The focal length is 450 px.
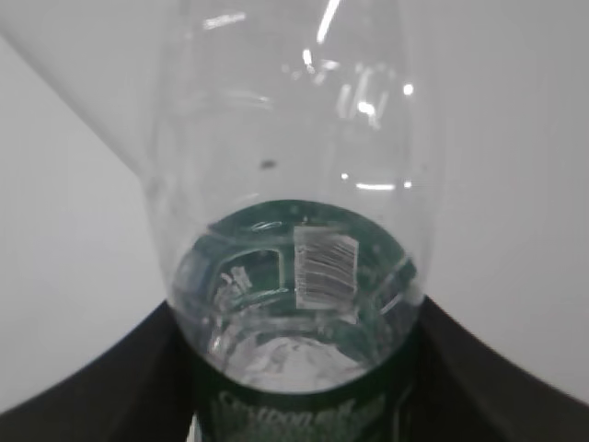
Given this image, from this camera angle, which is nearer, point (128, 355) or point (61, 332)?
point (128, 355)

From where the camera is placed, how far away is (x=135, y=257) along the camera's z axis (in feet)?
1.426

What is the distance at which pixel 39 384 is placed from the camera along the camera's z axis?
0.924 ft

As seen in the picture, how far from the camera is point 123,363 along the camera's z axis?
79 mm

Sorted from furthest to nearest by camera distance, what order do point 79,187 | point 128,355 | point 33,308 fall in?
point 79,187, point 33,308, point 128,355

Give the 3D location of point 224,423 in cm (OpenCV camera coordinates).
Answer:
(-1.4, 4.1, 8.5)

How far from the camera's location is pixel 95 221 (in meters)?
0.424

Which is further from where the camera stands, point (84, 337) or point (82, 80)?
point (82, 80)

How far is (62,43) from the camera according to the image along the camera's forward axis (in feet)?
1.526

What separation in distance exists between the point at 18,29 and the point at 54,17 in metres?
0.047

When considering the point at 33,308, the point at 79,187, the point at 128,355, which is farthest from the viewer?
the point at 79,187

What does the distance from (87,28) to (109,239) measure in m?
0.214

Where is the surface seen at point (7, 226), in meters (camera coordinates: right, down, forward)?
(-0.219, 0.016, 0.345)

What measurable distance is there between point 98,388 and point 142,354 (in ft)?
0.035

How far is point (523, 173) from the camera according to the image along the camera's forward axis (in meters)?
0.379

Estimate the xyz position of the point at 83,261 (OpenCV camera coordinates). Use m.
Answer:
(-0.178, 0.048, 0.380)

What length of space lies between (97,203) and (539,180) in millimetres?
402

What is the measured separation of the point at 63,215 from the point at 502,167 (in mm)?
378

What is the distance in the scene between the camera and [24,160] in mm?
404

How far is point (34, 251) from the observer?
1.142 feet

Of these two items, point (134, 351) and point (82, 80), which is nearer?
point (134, 351)

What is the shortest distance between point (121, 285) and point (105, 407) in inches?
13.90

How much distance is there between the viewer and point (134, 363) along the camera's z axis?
0.080 metres
